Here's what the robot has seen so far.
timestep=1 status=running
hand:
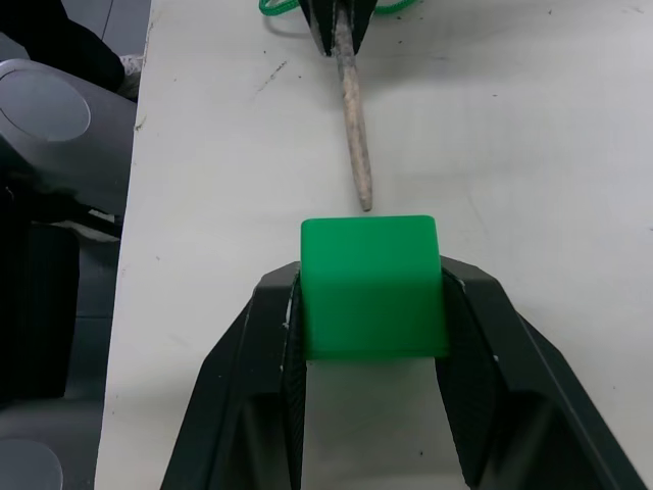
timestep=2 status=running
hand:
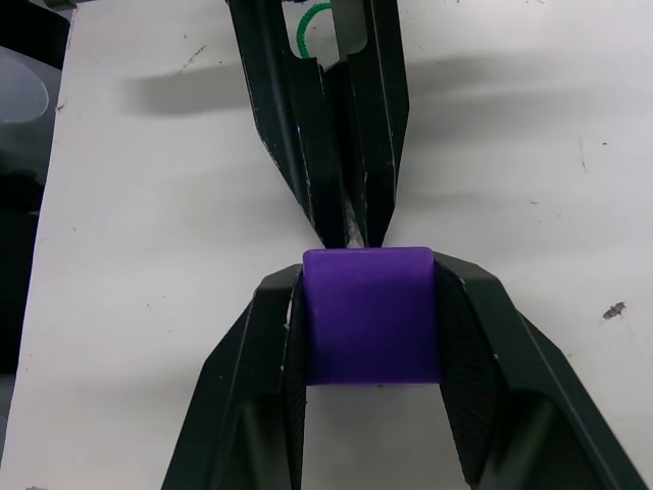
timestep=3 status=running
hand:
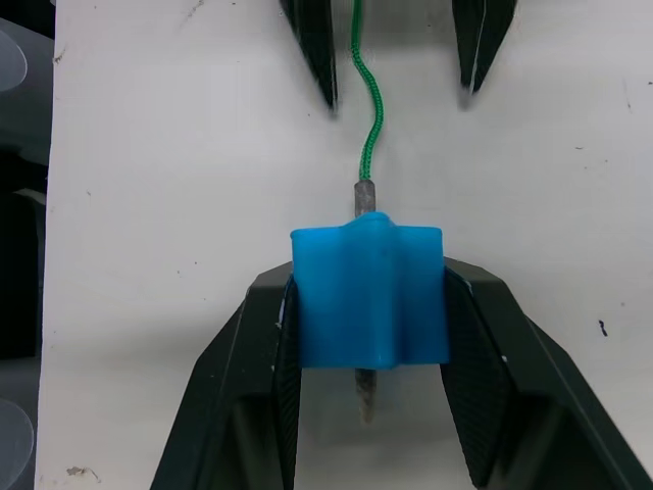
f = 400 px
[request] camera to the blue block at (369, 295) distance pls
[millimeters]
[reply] Approximately 77 millimetres
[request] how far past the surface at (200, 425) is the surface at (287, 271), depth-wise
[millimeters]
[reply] Approximately 31 millimetres
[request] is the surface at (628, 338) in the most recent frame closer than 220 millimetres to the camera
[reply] Yes
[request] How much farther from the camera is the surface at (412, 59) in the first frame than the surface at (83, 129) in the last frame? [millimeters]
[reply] 20 millimetres
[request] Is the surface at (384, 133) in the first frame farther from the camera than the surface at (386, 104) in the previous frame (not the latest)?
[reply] Yes
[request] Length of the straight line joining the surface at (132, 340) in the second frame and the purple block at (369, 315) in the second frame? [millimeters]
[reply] Approximately 67 millimetres
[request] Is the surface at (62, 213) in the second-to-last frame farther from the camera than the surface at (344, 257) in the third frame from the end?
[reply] Yes
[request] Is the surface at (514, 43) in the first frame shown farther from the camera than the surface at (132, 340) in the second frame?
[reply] Yes
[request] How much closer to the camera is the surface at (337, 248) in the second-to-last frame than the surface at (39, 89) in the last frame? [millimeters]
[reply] 174 millimetres
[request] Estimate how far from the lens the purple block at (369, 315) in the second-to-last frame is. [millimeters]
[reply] Approximately 81 millimetres
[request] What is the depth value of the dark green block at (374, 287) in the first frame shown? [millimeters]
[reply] Approximately 78 millimetres
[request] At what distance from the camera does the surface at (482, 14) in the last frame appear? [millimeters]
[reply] Approximately 99 millimetres
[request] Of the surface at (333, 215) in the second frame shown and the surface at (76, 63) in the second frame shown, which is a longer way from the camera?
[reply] The surface at (76, 63) in the second frame shown
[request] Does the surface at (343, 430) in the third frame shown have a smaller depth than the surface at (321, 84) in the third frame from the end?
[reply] Yes
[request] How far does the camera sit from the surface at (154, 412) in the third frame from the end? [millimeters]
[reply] Approximately 97 millimetres
